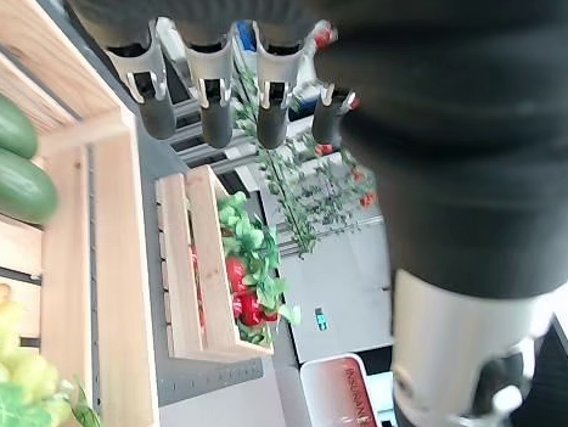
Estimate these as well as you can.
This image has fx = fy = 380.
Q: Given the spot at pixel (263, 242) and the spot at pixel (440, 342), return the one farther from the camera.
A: the spot at pixel (263, 242)
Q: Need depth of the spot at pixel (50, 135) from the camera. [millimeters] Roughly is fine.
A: 464 millimeters
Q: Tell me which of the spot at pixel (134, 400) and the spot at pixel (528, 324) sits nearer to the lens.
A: the spot at pixel (528, 324)
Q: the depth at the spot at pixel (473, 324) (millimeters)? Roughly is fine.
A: 71 millimeters
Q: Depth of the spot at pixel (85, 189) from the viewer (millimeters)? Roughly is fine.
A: 444 millimeters
